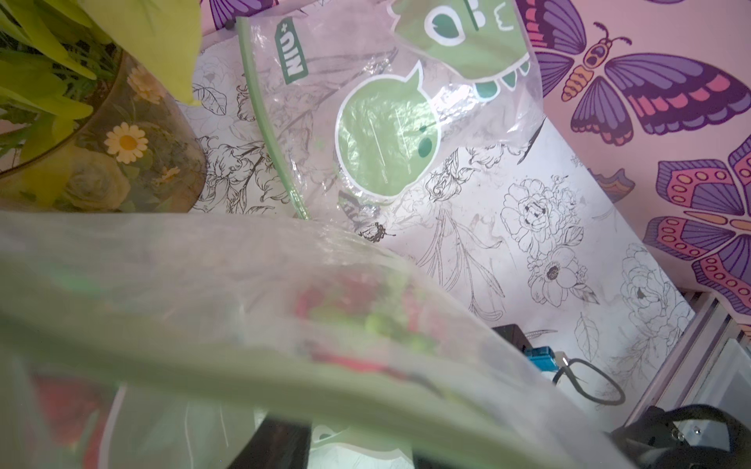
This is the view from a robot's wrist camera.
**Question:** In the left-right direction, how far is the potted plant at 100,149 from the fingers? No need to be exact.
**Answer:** 17 centimetres left

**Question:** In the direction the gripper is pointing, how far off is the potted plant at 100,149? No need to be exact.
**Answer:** 12 centimetres

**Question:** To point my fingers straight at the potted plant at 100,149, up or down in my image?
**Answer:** up

